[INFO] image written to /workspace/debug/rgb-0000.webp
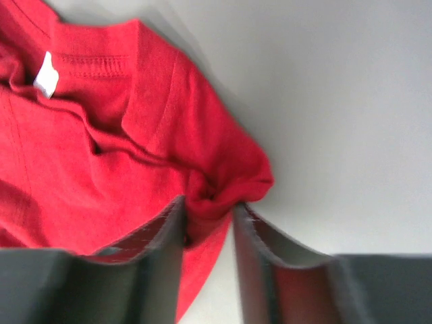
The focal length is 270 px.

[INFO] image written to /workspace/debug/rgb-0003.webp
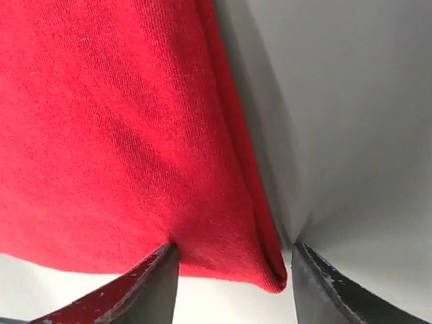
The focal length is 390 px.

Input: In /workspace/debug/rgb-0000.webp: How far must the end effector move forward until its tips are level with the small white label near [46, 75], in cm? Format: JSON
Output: {"result_cm": 6.0}
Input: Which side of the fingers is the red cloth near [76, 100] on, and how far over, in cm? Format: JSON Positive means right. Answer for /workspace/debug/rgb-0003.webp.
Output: {"right_cm": -4.9}
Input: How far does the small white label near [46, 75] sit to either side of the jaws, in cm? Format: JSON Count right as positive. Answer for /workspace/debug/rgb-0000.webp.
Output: {"right_cm": -9.6}
